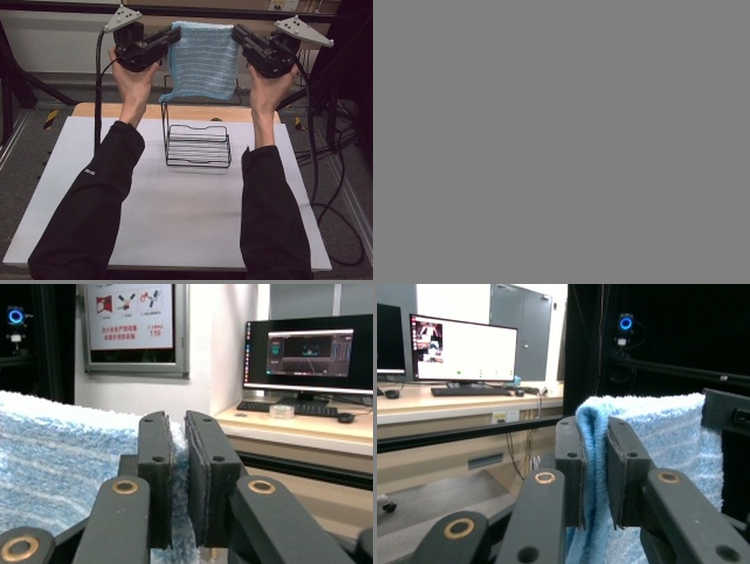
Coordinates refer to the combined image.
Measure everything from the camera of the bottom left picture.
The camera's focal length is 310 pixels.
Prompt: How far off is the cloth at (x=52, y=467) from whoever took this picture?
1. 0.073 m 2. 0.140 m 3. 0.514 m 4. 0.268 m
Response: 2. 0.140 m

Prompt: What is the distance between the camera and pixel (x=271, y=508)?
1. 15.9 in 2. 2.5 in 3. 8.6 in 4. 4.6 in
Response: 2. 2.5 in

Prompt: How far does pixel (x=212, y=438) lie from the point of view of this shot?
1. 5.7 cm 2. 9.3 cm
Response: 2. 9.3 cm

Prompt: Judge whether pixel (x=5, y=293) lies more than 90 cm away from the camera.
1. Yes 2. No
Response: 1. Yes

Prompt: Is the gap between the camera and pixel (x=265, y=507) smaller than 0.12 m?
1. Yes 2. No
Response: 1. Yes

